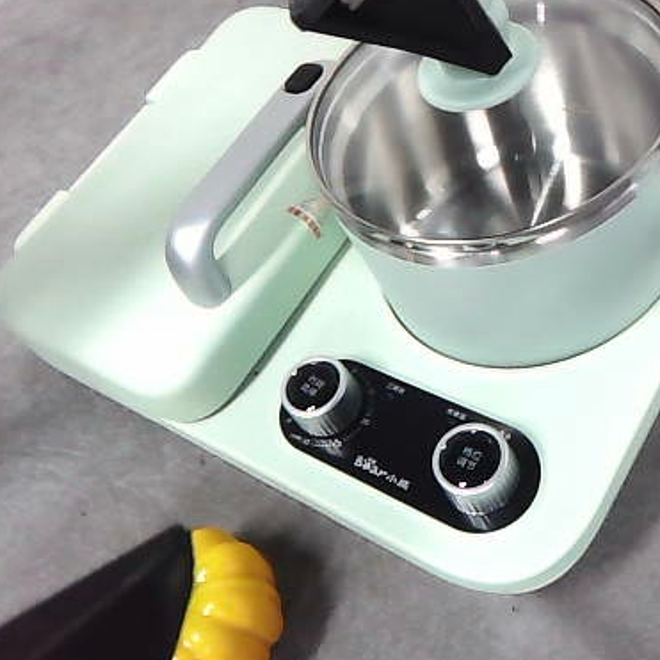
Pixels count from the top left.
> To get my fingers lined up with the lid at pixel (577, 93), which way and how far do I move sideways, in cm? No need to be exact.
5 cm right.
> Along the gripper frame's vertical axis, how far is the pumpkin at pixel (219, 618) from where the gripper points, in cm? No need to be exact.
16 cm down.
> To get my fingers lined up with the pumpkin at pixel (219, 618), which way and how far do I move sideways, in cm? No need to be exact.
10 cm left.
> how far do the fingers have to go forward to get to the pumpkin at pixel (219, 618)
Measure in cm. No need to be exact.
18 cm.
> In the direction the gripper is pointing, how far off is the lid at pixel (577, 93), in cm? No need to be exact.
25 cm.
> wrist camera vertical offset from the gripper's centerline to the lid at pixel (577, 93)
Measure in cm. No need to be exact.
5 cm up.
